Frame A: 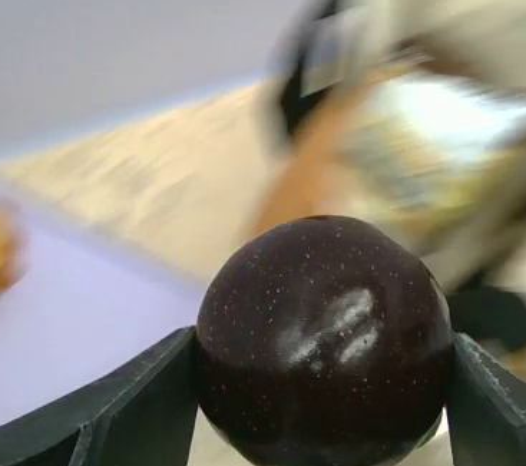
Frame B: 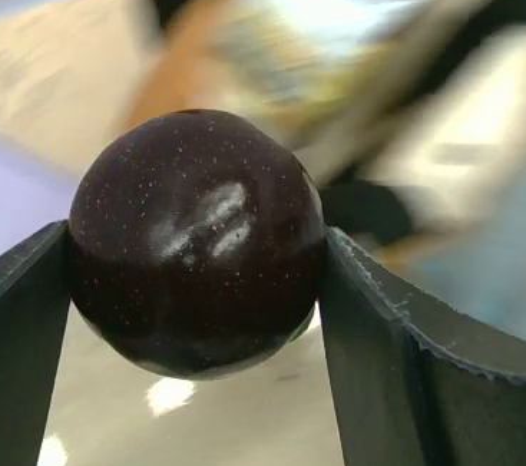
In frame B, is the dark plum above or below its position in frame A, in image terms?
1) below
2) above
2) above

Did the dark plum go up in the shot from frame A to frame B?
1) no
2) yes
2) yes

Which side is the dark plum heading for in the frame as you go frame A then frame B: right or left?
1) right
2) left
2) left

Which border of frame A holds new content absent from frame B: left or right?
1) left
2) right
1) left

